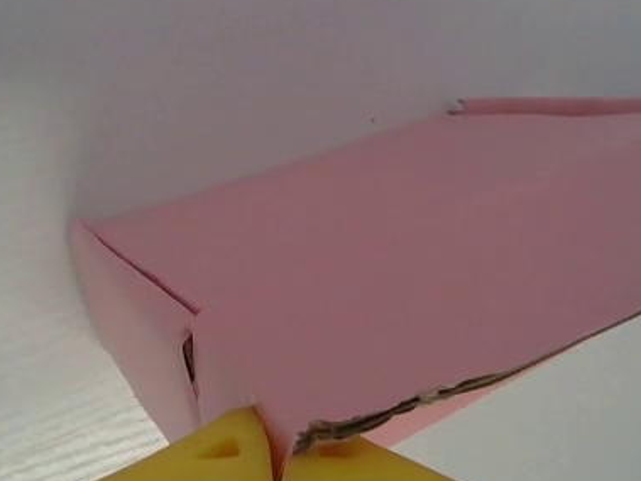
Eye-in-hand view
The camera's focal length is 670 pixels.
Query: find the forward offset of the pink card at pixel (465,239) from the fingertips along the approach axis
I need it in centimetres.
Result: approximately 3.6 cm
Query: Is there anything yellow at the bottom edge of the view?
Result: Yes, there is.
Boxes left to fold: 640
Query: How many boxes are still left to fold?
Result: 640 boxes.
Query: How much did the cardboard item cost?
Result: The photo can't tell me that.
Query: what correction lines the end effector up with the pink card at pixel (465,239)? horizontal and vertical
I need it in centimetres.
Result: right by 3.2 cm, then up by 1.4 cm
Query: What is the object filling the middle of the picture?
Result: It looks like a folded pink cardboard box or box piece.
